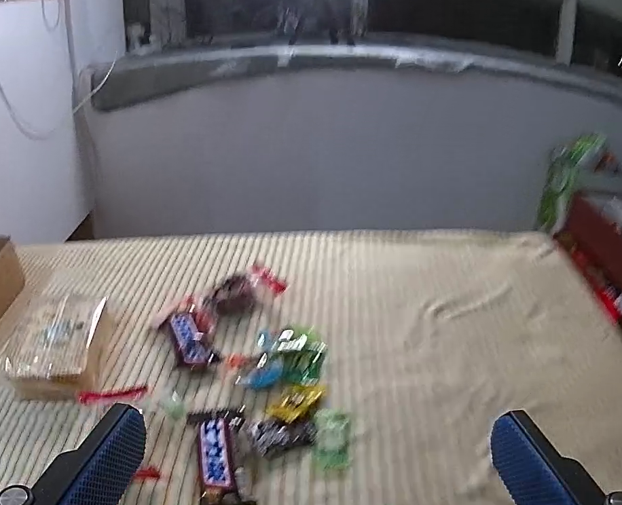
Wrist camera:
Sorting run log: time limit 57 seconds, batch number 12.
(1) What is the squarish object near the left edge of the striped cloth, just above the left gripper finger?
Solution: It is a tan, squarish package with a shiny clear wrapping.
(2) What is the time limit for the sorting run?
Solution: The time limit is 57 seconds.
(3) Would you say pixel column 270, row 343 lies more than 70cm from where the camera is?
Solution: no
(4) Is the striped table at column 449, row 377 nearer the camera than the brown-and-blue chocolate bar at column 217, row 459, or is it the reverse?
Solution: Comparing the striped table at column 449, row 377 with the brown-and-blue chocolate bar at column 217, row 459, the nearer to the camera is the brown-and-blue chocolate bar.
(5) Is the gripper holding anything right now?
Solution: No, the gripper's fingers are open with nothing held between them.
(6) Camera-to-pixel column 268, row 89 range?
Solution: Along the camera's viewing axis, pixel column 268, row 89 is 80.1cm out.
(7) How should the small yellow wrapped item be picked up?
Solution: Grip it gently so the wrapper doesn't tear and what's inside isn't crushed.
